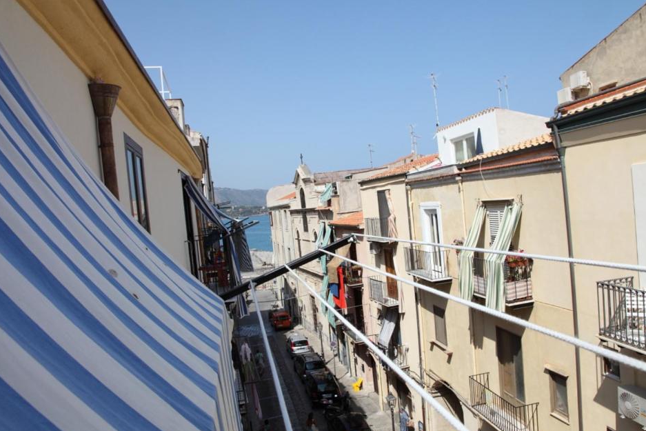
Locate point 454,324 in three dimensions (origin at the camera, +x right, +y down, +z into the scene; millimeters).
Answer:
(4226, 3498, 15278)

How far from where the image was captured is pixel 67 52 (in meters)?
3.96

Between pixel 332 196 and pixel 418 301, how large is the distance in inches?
420

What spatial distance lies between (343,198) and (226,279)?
54.5 ft

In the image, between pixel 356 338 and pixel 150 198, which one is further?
pixel 356 338

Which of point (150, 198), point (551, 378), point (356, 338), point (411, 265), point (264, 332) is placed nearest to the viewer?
point (264, 332)

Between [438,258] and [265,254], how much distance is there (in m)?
62.1

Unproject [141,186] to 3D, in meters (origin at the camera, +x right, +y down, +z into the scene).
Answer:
(-2.41, -0.38, 6.26)

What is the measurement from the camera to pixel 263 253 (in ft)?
254

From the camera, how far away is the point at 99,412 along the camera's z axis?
1503 millimetres

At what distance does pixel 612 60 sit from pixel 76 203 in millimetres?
15238

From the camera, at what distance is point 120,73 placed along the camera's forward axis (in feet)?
15.5

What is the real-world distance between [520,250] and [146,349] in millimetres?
11153

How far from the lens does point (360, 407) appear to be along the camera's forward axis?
22.4 m

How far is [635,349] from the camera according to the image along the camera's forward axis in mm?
8135

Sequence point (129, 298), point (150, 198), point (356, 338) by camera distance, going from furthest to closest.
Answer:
point (356, 338) > point (150, 198) > point (129, 298)

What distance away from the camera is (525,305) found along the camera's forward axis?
11.8m

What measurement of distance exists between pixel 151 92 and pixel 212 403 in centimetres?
453

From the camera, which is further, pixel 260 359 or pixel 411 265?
pixel 260 359

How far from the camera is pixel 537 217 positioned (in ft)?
36.9

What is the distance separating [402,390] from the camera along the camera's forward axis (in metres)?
20.8

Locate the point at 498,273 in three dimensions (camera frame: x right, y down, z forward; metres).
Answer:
(4.36, 1.44, 11.80)

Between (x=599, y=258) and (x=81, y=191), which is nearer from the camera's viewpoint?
(x=81, y=191)
